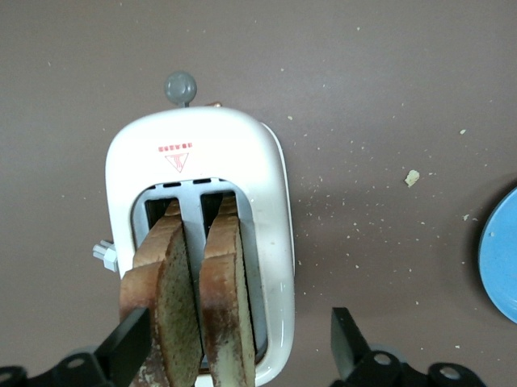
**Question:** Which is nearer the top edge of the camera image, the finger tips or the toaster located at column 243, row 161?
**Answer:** the toaster located at column 243, row 161

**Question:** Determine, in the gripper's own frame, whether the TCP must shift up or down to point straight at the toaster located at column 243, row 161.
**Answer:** up

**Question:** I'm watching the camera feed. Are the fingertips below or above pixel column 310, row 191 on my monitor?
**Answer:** below

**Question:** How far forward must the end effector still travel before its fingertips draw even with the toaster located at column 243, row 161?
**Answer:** 5.9 cm

